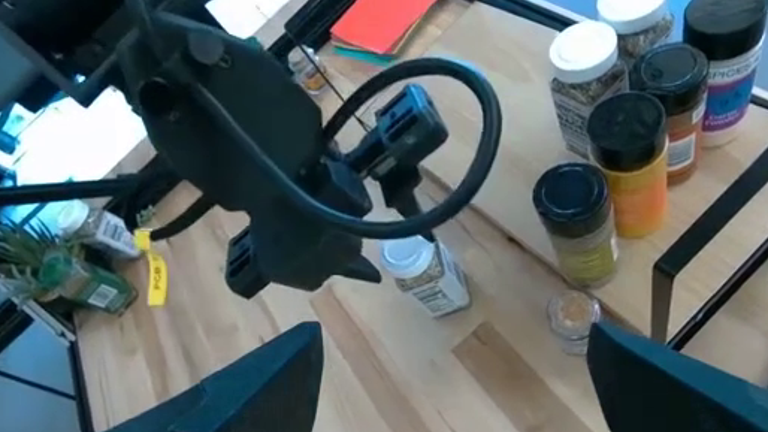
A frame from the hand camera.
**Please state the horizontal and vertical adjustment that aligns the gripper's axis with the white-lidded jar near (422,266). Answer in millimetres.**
4 mm to the left, 80 mm down.

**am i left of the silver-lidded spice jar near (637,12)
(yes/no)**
Yes.

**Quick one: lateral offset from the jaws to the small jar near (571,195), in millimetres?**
84 mm to the right.

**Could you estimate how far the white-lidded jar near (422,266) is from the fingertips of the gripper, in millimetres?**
261 mm.

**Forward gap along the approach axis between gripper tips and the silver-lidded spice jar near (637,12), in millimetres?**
267 mm.

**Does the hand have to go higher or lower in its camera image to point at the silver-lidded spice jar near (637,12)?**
Up.

